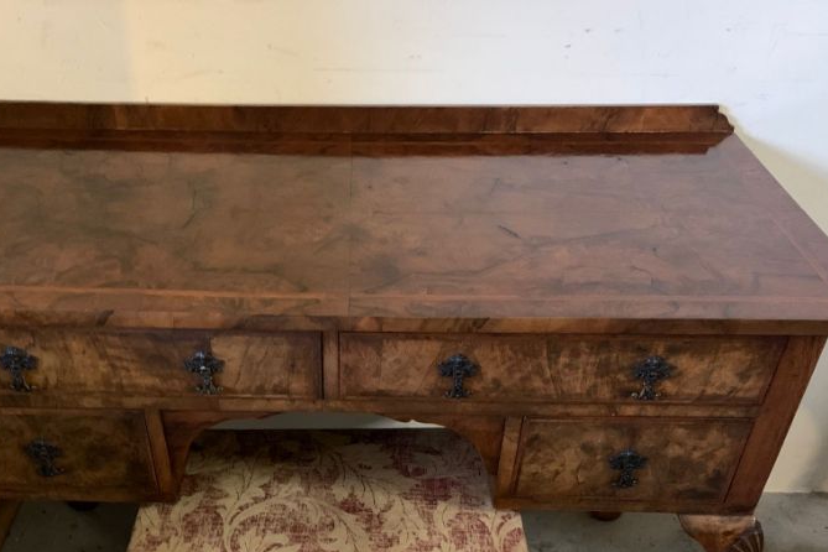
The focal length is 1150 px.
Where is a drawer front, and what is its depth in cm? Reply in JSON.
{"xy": [556, 366], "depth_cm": 129.5}
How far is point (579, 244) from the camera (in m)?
1.349
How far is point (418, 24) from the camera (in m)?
1.546
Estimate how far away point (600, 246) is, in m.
1.345
